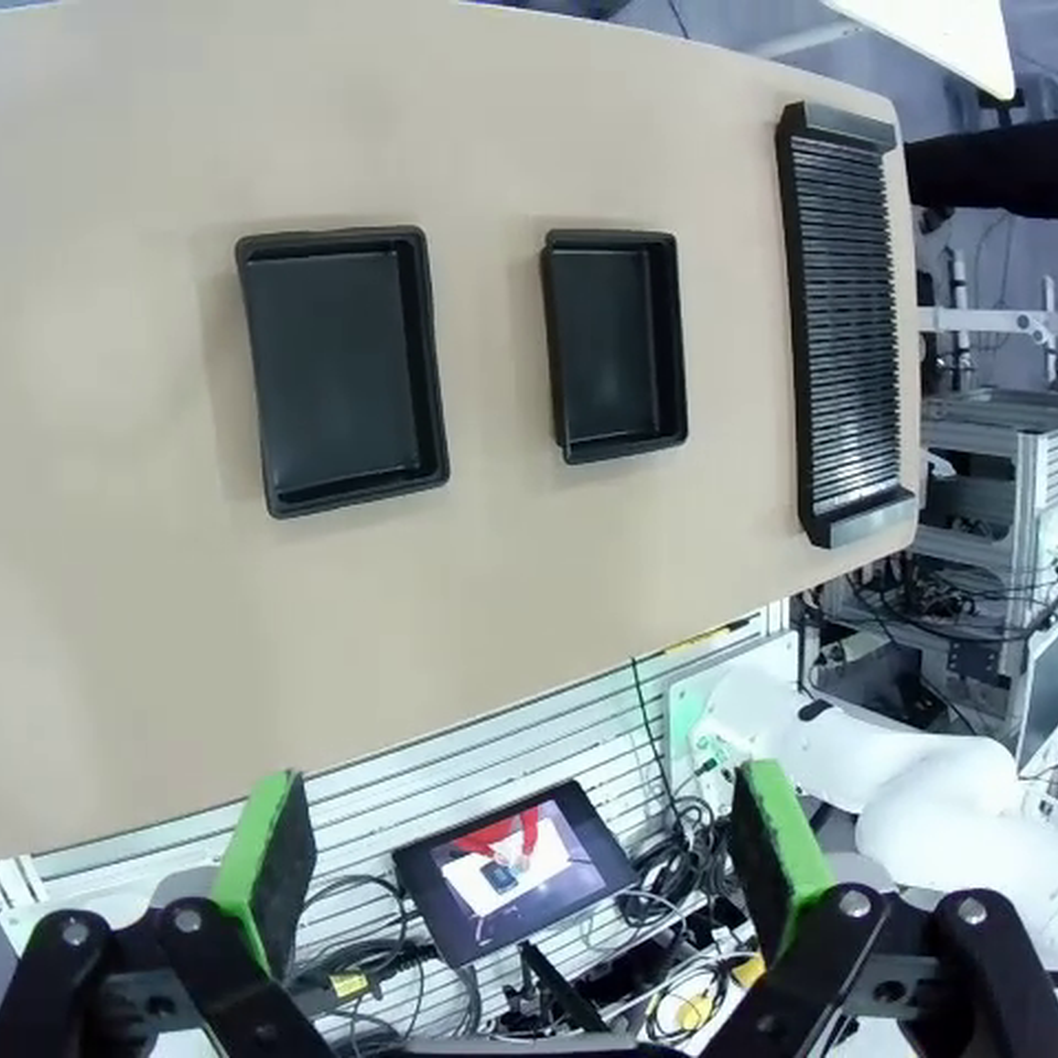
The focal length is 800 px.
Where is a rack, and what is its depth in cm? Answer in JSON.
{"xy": [849, 320], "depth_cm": 81.7}
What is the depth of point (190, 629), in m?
0.534
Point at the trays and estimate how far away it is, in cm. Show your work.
Location: (340, 371)
Opposite edges: (329, 233), (361, 502)
Apparent size = √((361 - 329)² + (502 - 233)²) = 271 px
Physical size ≈ 19.1 cm
Depth = focal length × physical size / apparent size = 800 × 19.1 / 271 = 56.4 cm
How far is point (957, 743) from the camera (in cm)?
78.2
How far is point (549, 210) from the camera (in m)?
0.619
